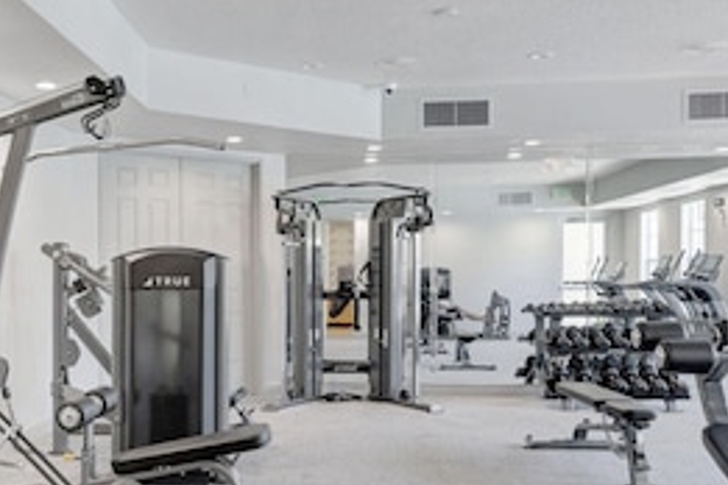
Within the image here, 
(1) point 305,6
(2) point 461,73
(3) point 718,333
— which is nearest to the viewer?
(3) point 718,333

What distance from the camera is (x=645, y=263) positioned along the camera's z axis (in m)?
10.4

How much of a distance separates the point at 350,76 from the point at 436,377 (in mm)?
3561

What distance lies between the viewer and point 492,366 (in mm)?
10240

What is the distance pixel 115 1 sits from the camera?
17.5 ft

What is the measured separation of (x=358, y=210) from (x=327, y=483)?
4.96 meters

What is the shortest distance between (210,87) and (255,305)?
2546 mm

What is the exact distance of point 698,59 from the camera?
7542mm

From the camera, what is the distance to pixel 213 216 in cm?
837

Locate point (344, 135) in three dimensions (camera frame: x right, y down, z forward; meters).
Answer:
(-0.21, -0.91, 7.83)

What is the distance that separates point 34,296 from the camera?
5997 mm

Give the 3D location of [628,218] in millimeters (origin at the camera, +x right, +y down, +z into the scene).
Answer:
(2771, -224, 10296)

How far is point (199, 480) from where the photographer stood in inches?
188

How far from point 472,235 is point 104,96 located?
7566 mm

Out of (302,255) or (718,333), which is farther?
(302,255)

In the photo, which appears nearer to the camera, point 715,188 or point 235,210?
point 235,210

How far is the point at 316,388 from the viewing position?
8.14 metres

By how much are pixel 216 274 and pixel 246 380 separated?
12.1ft

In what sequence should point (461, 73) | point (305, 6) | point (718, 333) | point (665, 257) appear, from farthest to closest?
point (665, 257)
point (461, 73)
point (305, 6)
point (718, 333)

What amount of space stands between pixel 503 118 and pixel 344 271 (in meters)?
2.95

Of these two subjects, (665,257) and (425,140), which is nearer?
(425,140)

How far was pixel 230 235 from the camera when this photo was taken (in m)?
8.46

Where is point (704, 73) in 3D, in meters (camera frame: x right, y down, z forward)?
(2.72, -1.36, 8.05)
